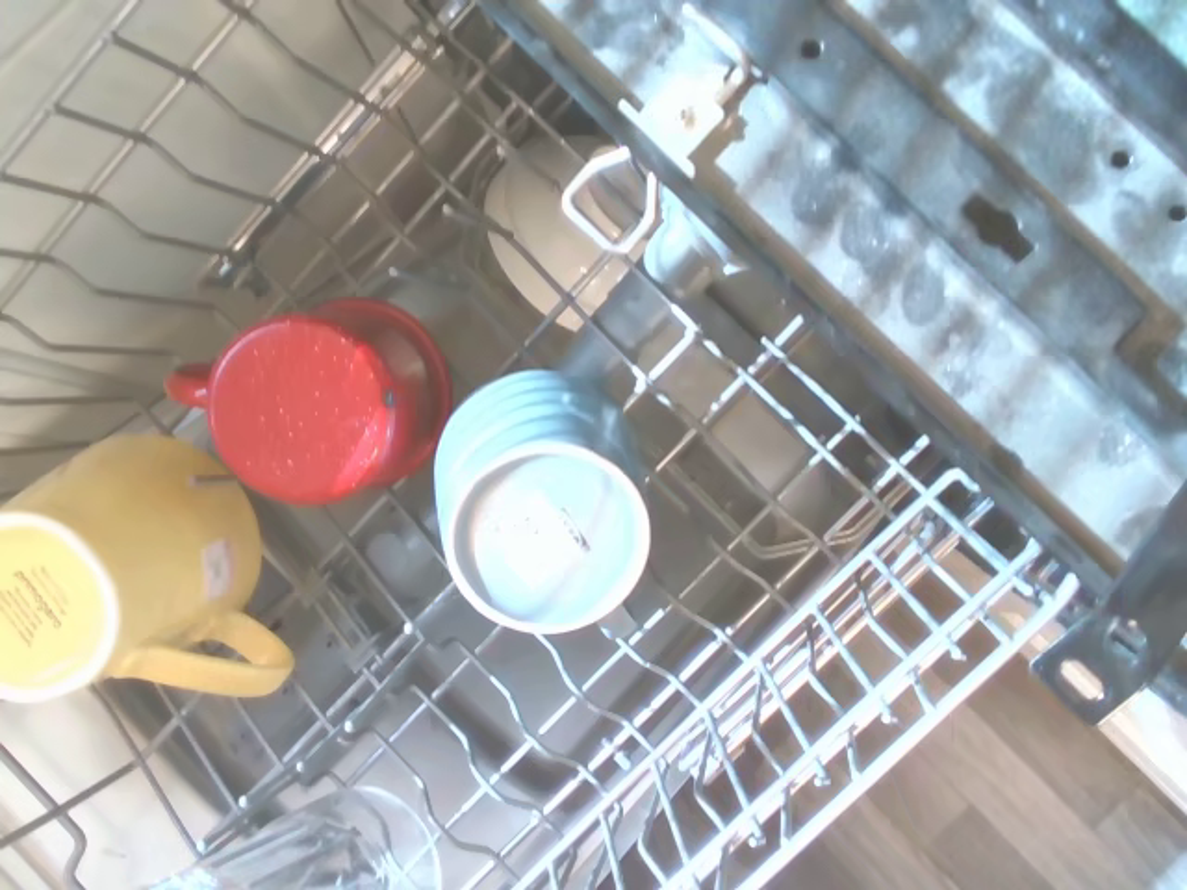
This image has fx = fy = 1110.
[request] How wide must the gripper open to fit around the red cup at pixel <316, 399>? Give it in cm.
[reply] 8 cm.
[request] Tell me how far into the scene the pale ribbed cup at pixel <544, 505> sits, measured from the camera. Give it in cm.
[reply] 40 cm.
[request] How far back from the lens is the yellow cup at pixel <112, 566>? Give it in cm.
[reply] 44 cm.
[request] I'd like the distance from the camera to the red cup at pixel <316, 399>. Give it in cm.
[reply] 45 cm.
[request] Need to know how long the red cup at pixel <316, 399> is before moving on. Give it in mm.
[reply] 111 mm.
